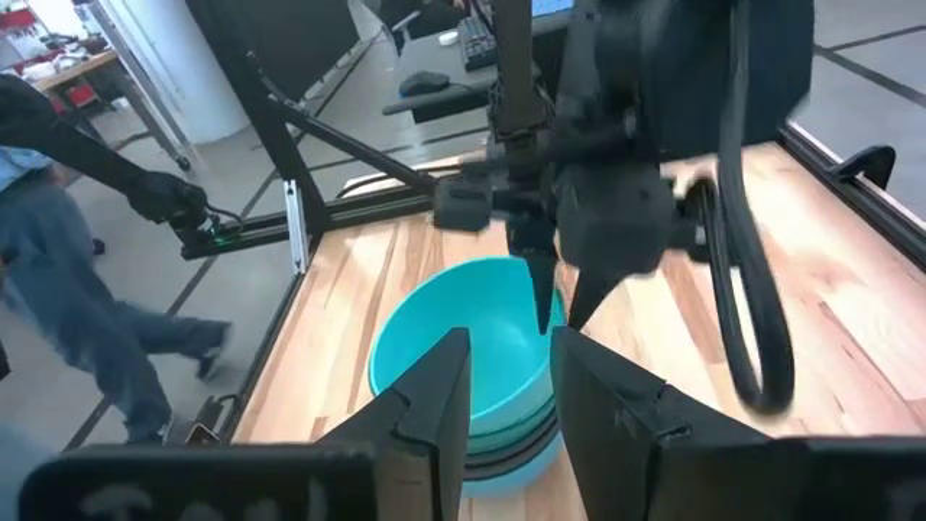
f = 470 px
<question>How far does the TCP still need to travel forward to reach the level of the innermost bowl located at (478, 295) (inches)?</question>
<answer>10.5 inches</answer>
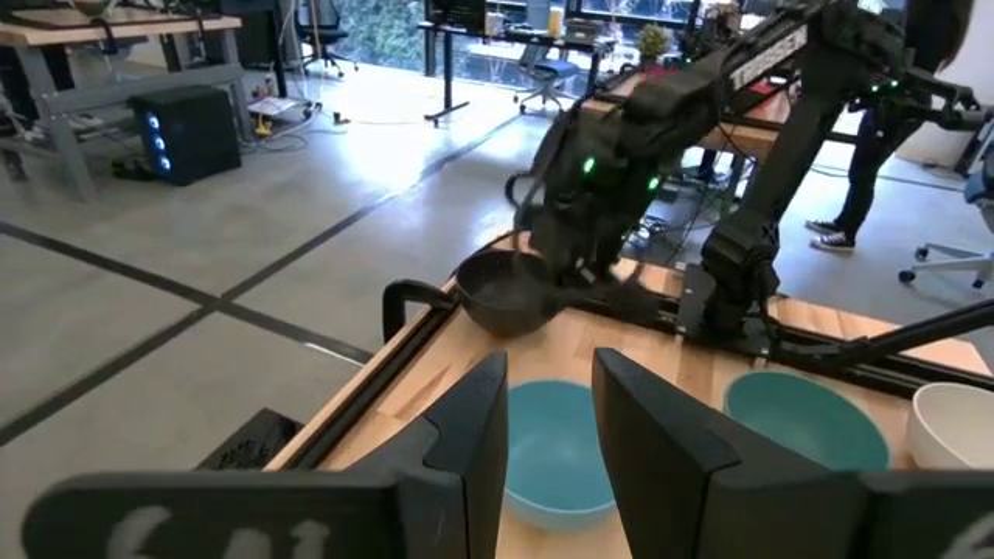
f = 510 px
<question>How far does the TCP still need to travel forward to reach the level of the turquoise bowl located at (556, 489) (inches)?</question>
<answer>11.3 inches</answer>
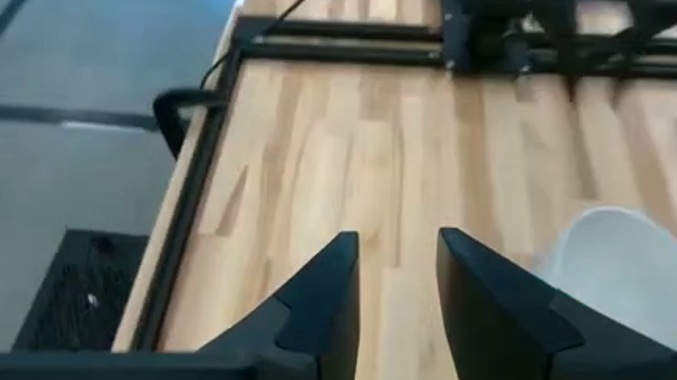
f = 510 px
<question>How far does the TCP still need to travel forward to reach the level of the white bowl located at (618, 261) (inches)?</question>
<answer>11.1 inches</answer>
